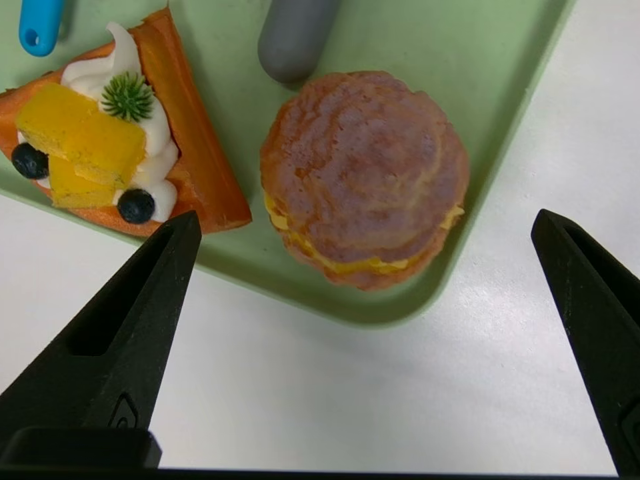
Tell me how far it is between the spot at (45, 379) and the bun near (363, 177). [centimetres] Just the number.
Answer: 9.1
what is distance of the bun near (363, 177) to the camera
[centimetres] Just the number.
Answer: 12.8
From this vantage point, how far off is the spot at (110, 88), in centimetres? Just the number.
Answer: 14.6
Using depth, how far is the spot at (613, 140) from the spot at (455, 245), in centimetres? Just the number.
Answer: 7.1
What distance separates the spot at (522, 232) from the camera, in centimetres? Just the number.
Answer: 17.8
